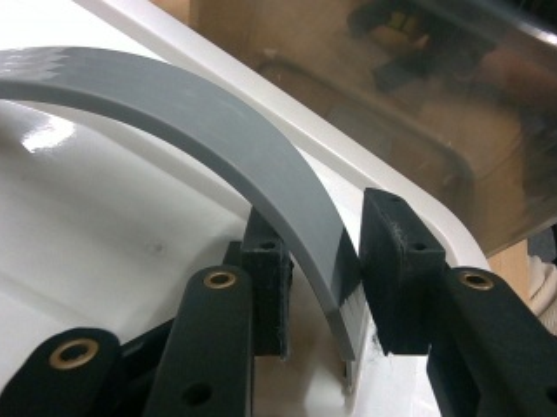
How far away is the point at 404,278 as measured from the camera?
0.075 m

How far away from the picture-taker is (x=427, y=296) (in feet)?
0.249

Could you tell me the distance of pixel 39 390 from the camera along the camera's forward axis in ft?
0.161

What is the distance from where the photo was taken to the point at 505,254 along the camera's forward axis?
26.3 centimetres

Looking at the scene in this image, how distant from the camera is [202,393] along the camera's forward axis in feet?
0.166
